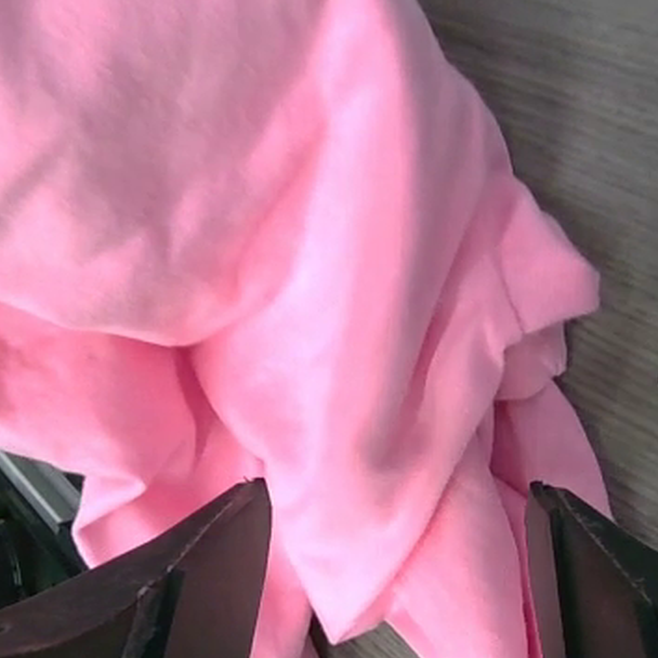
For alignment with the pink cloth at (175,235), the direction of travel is left.
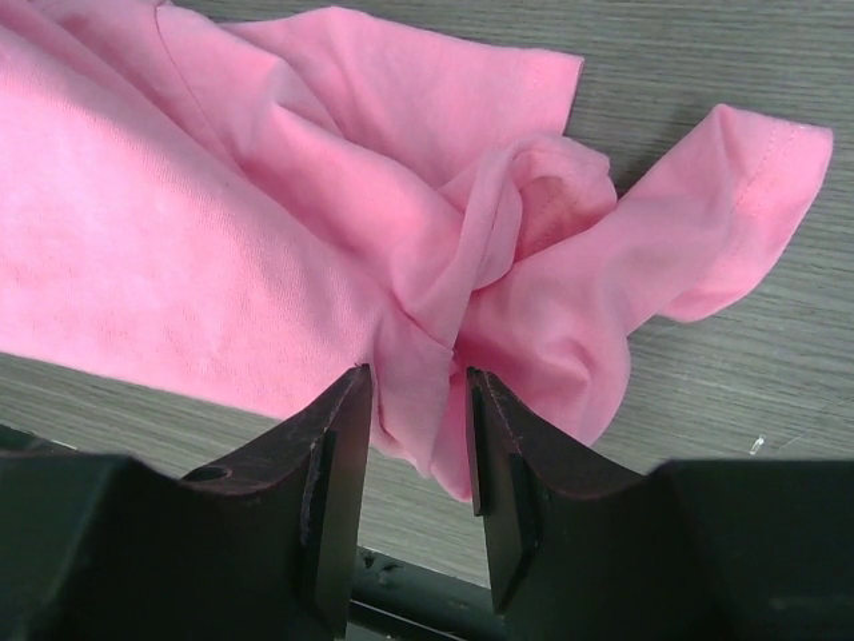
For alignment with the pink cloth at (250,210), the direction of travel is left.
